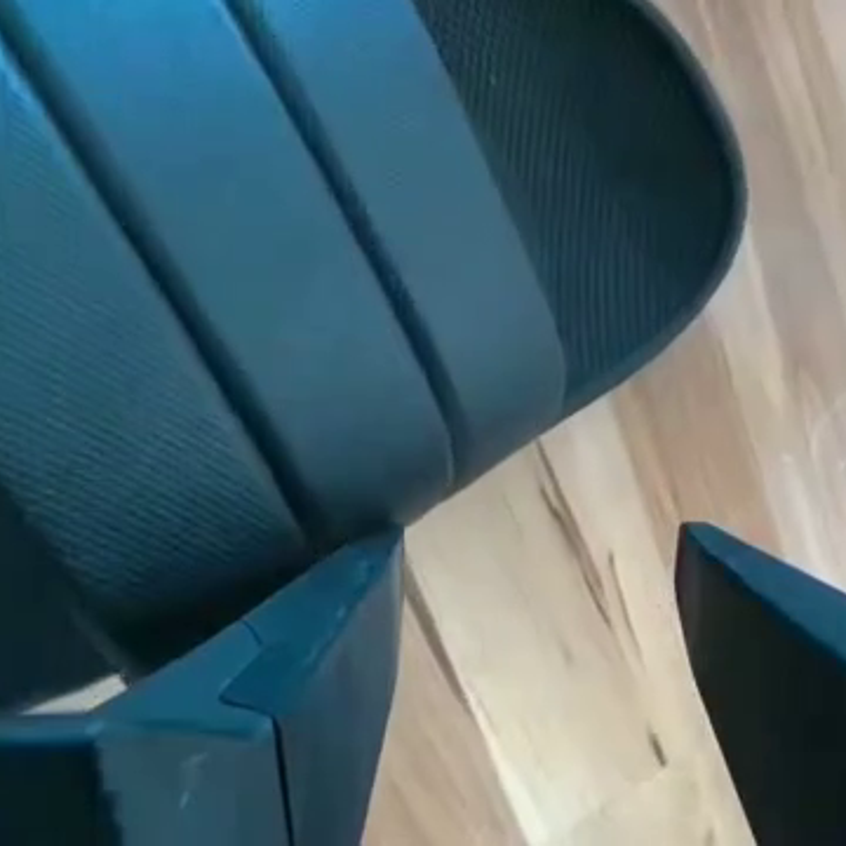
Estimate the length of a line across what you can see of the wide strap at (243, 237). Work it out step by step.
Physical span ≈ 2.5 cm
Opposite edges: (165, 283), (327, 188)
Apparent span = sqrt((327 - 165)^2 + (283 - 188)^2) = 188 px
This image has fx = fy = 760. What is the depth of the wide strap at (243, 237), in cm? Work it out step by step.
Depth = focal length * physical span / apparent span = 760 * 2.5 / 188 = 10.1 cm
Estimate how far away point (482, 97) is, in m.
0.133
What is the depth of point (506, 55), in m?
0.133
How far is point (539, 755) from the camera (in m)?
0.172
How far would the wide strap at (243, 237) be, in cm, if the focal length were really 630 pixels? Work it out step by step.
Depth = focal length * physical span / apparent span = 630 * 2.5 / 188 = 8.4 cm
